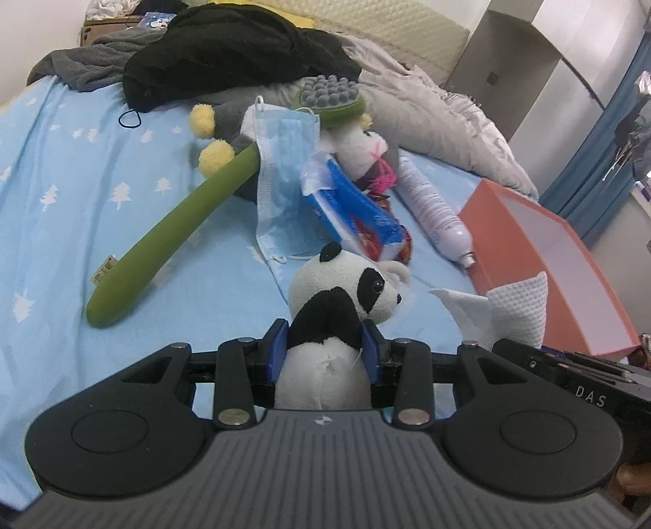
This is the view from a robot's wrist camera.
1. Quick one: depth of the point at (557,315), in cm?
27.6
2. how far away is the point at (444,190) from the camera in this shot
(Unit: cm)
61.2
3. What's the length of the vector from the point at (501,130) to the point at (459,179), in cm?
151.0
